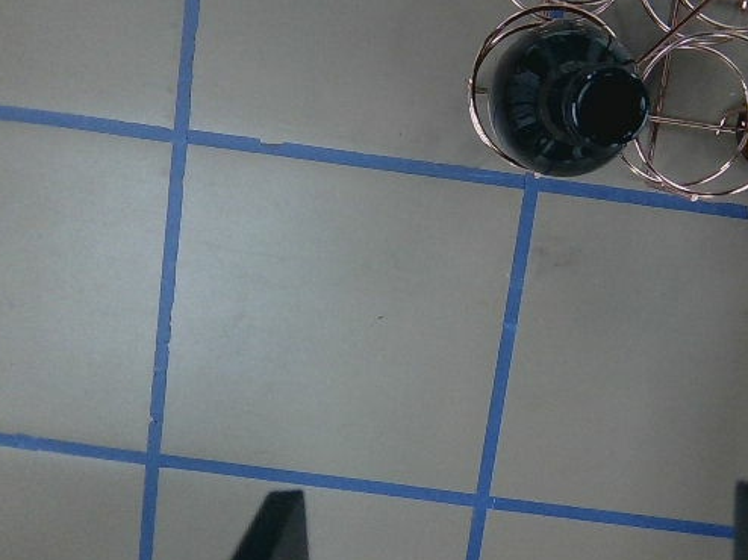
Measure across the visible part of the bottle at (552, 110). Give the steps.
Actual size ≈ 7.0 cm
Edges: (508, 154), (619, 44)
Size in pixels = √((619 - 508)² + (154 - 44)²) = 156 px
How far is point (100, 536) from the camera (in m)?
0.524
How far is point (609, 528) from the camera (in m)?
0.525
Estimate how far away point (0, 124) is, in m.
0.480
